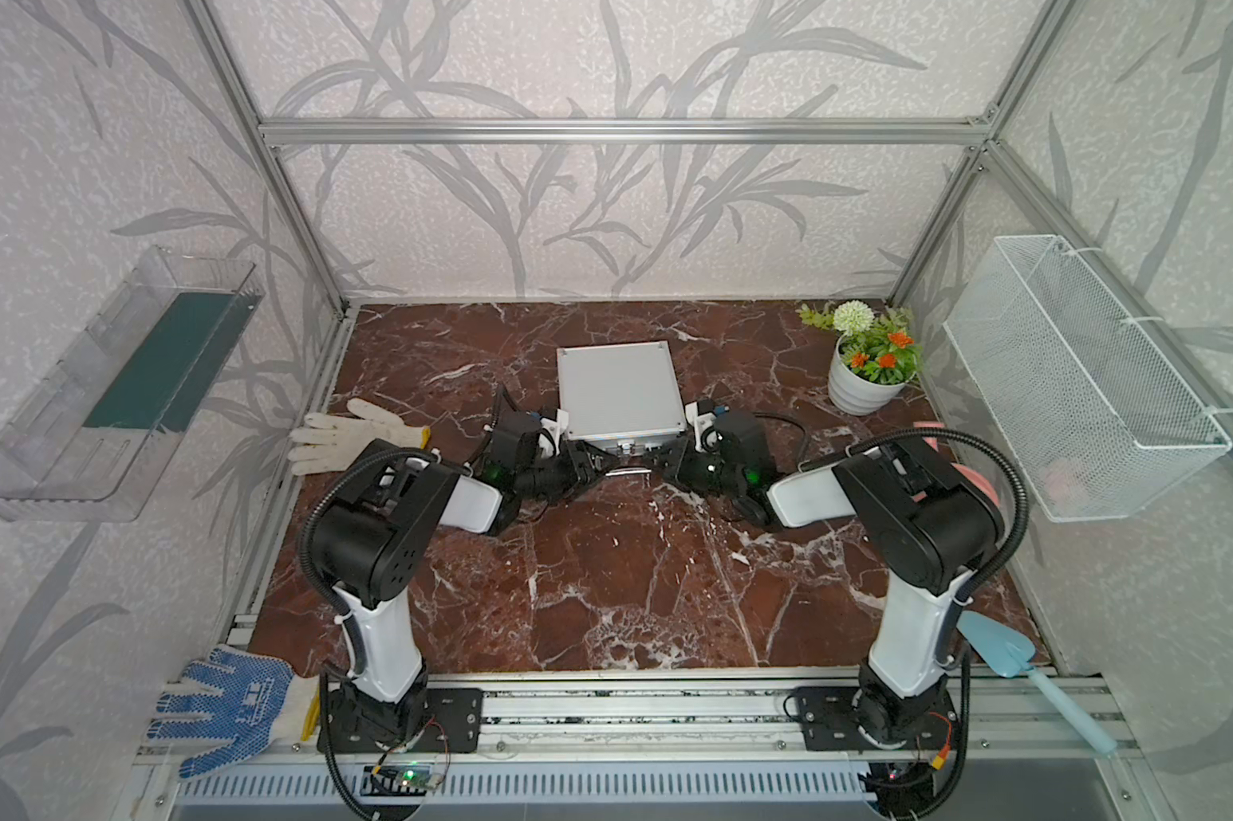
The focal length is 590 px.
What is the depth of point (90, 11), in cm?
66.9
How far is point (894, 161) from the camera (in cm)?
103.6
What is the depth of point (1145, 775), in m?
0.72
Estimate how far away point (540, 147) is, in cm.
101.2
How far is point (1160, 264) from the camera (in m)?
0.71
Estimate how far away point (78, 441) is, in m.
0.65
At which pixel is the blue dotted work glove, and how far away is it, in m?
(241, 701), 0.765 m
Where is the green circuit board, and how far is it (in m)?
(419, 777), 0.712 m
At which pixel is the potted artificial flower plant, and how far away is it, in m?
(876, 356), 0.942 m
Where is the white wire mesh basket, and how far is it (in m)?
(1116, 440), 0.619 m
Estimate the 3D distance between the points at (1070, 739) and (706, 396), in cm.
66.1
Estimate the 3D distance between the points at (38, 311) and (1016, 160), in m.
1.31
